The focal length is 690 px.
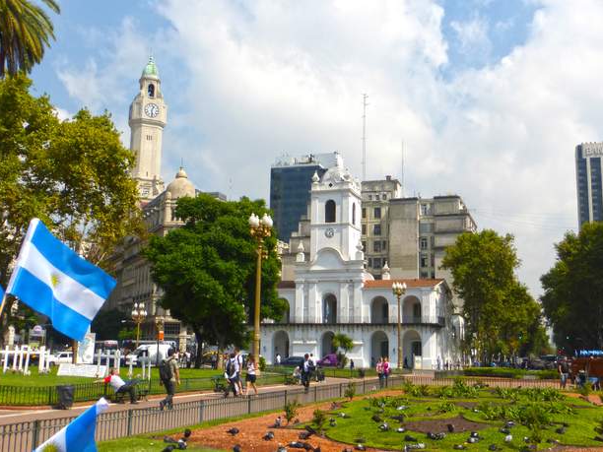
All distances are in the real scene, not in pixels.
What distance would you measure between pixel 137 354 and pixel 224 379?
2363 centimetres

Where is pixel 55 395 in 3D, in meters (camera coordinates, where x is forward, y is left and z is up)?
(20.39, 7.23, -4.98)

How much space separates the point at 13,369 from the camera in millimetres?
31086

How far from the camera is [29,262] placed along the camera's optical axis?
7631 mm

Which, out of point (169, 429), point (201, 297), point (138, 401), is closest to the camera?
point (169, 429)

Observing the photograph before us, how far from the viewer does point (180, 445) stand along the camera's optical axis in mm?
12242

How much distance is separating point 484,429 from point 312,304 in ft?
163

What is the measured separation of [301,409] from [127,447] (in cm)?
997

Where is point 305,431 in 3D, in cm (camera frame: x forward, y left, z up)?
(1583, -10, -473)

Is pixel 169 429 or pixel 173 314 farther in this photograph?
pixel 173 314

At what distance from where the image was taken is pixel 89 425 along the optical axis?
569cm

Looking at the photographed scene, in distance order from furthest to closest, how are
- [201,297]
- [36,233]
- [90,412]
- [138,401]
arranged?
[201,297] → [138,401] → [36,233] → [90,412]

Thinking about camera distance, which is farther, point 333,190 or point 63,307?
point 333,190

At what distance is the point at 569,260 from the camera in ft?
215

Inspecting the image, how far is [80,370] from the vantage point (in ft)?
96.2

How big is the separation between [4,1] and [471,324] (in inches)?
2146

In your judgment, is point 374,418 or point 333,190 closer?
point 374,418

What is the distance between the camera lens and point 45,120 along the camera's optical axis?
112ft

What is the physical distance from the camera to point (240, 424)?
17169 mm

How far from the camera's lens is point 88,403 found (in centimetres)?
2149

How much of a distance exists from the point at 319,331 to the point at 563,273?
24.4 m

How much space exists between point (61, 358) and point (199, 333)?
15.1m

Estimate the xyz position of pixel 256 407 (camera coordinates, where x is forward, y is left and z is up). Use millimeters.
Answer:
(20338, 1320, -5345)
